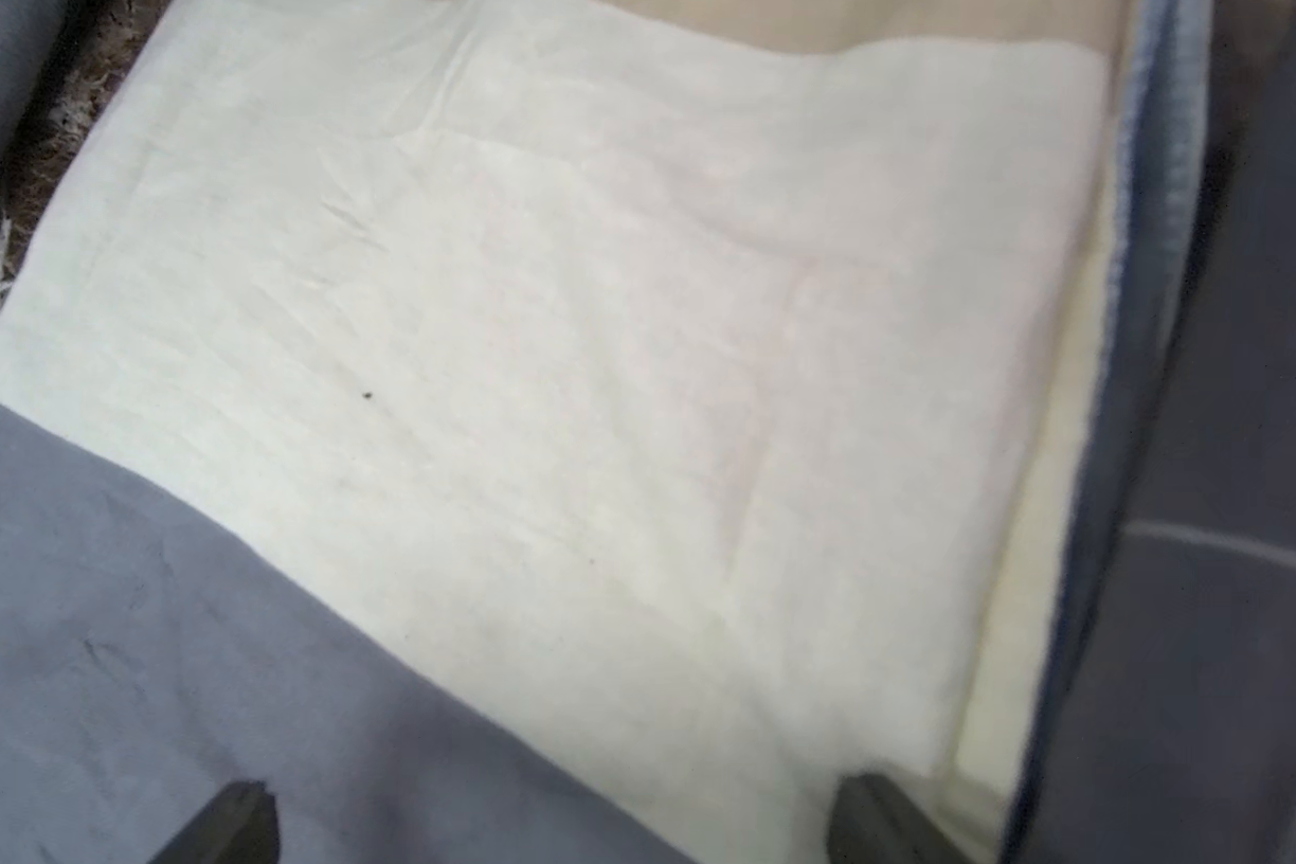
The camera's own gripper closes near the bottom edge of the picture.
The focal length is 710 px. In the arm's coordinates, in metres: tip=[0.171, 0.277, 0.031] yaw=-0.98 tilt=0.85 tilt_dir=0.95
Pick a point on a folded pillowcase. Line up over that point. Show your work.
Folded pillowcase: pixel (528, 276)
Where the gripper would land: (592, 802)
Error right in the image ~ -0.008 m
Error up in the image ~ 0.082 m
Image right, in the arm's axes = (cos(yaw), sin(yaw)) = (cos(-0.98), sin(-0.98)) = (0.557, -0.830)
Image up, in the arm's axes = (-sin(yaw), cos(yaw)) = (0.830, 0.557)
Move = error right * image right + error up * image up = -0.008 * (0.557, -0.830) + 0.082 * (0.830, 0.557) = (0.064, 0.052) m
Goal = tip + move = (0.171, 0.277) + (0.064, 0.052) = (0.235, 0.329) m
Length of the move = sqrt(0.064**2 + 0.052**2) = 0.082 m
Lined up before moving (within 0.02 m)? 0.082 >= 0.02, so no
